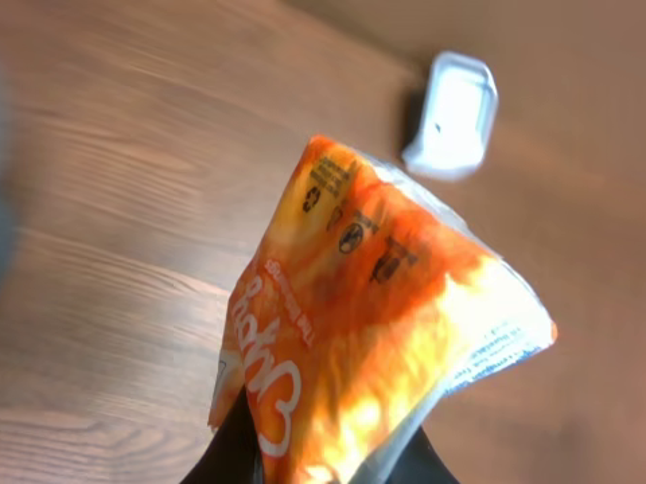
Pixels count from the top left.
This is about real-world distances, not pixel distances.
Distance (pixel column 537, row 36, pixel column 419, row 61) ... 25.0 centimeters
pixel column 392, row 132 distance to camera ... 59.9 centimeters
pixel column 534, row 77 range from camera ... 71.7 centimeters
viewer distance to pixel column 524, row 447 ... 61.0 centimeters
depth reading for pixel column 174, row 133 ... 48.7 centimeters
